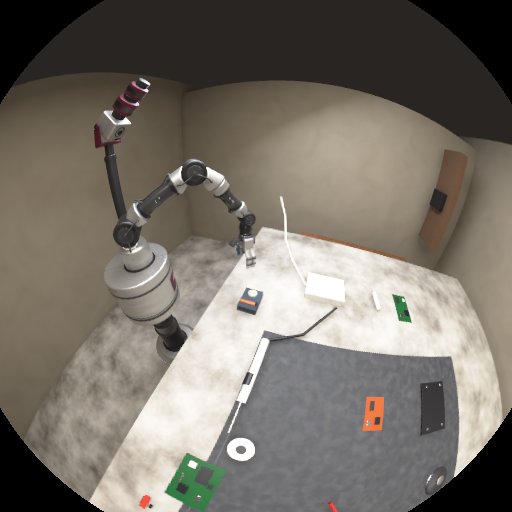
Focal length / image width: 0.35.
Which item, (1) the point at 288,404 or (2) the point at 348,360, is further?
(2) the point at 348,360

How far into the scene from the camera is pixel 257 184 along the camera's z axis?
86.68 inches

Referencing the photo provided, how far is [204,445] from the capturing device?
397 mm

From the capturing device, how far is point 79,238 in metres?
1.125

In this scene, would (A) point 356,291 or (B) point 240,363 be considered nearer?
(B) point 240,363

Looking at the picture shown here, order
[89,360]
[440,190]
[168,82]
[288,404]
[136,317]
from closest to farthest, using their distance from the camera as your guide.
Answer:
[288,404] → [136,317] → [89,360] → [440,190] → [168,82]

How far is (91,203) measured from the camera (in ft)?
3.853

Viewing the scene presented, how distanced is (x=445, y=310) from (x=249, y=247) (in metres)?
1.777

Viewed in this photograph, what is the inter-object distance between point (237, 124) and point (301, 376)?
2.493 metres

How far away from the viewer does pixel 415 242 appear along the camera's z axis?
1.804 m

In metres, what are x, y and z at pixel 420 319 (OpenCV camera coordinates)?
(1.214, 0.469, 0.867)

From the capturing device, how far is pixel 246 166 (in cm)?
210.2

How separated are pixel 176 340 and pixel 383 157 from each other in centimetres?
262.9

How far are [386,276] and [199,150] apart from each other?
2.690 metres

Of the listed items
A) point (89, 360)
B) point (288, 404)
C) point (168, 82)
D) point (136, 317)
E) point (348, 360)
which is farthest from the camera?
point (168, 82)

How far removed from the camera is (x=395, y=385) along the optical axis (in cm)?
55.1

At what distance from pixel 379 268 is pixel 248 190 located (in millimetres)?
1824

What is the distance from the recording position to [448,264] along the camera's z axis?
1486mm

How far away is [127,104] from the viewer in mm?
356

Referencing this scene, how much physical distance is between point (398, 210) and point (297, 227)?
1409mm

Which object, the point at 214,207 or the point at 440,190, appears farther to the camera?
the point at 214,207

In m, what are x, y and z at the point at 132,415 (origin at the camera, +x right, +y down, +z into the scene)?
(-1.025, 1.324, 0.801)

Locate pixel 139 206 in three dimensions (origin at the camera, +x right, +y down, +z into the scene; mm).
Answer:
(-438, -186, 559)
